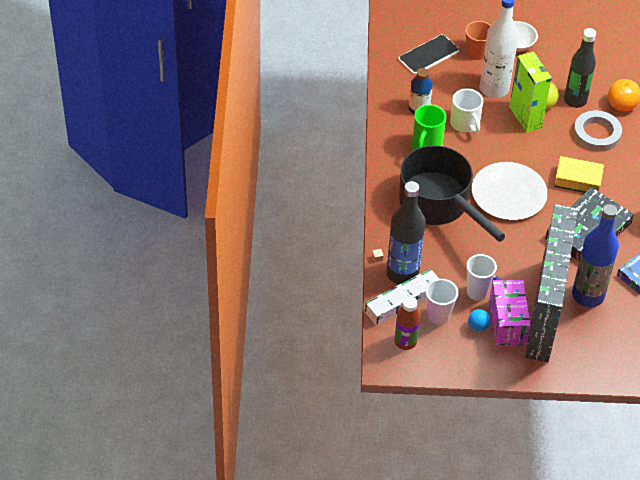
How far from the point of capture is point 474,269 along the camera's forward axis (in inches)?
144.73

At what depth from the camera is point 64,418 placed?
4.438m

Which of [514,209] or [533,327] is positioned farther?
[514,209]

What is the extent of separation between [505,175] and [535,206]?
4.72 inches

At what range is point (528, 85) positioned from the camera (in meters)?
3.924

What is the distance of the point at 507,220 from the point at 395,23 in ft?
2.319

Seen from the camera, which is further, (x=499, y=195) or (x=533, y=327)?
(x=499, y=195)

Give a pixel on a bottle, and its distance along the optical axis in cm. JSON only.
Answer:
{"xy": [407, 324], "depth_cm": 352.5}

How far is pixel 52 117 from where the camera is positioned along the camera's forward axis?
5.136 metres

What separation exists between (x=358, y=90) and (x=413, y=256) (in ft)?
5.559

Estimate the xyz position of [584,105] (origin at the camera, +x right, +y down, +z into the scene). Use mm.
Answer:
(665, -338, 4083)

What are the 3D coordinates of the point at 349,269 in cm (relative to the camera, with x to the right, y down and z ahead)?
(8.7, 8.7, 478.7)

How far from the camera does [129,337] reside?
4613 mm

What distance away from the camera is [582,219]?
380.3cm

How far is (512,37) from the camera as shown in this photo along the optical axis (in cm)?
394.5

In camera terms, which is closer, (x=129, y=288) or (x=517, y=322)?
(x=517, y=322)

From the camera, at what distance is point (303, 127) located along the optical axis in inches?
202.29

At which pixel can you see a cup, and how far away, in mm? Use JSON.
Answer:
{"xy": [440, 300], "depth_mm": 3658}

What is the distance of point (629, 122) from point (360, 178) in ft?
3.812
